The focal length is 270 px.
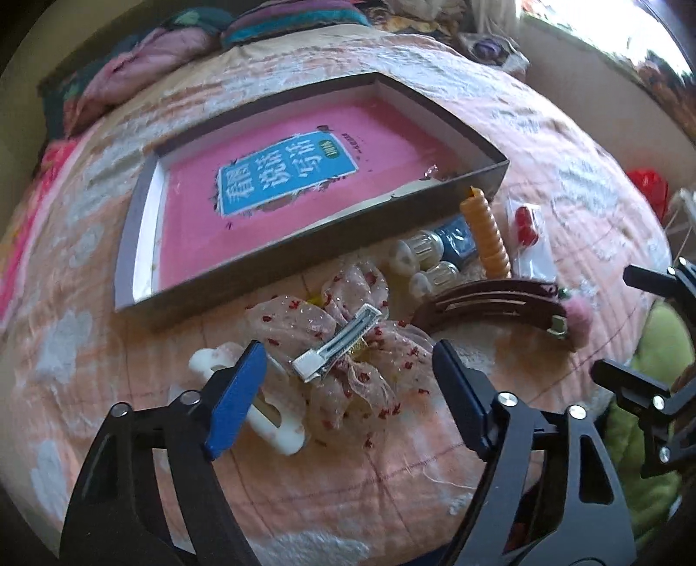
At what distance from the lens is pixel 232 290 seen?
159mm

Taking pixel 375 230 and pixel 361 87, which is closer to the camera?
pixel 375 230

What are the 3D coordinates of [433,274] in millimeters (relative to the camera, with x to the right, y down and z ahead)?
(50, -2, 150)

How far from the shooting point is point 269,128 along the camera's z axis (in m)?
0.271

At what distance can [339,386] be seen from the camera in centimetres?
11.0

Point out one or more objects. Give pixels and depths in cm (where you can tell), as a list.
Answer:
- silver clip (337, 343): 11.6 cm
- window (643, 39)

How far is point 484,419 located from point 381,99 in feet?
1.143

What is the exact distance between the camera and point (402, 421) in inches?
5.13

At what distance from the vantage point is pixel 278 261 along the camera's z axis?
0.504 feet

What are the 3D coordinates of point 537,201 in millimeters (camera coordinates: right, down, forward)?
(179, -71, 199)

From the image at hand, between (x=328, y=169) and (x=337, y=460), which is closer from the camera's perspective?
(x=337, y=460)

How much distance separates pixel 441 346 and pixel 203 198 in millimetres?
235

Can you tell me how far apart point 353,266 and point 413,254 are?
0.036m

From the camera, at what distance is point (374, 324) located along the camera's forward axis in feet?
0.402

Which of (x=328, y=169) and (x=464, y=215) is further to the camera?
(x=328, y=169)

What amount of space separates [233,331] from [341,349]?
8.3cm

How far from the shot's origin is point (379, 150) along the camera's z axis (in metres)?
0.229

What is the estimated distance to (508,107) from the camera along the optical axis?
0.290 meters
